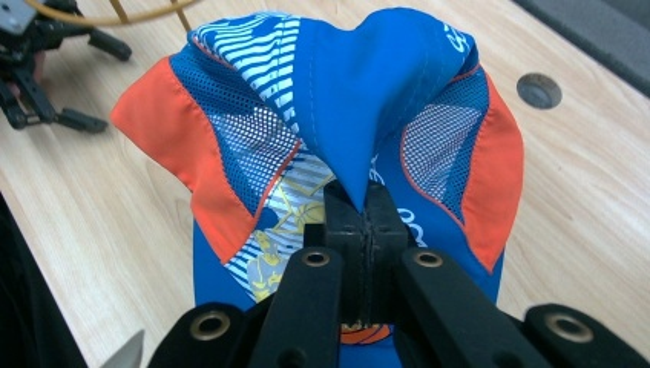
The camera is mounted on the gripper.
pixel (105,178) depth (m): 0.330
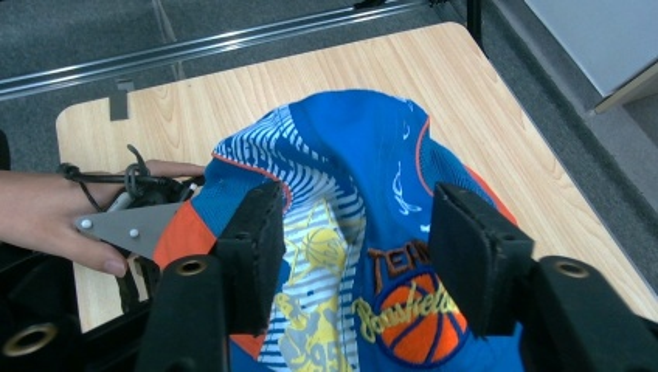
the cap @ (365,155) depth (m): 0.138
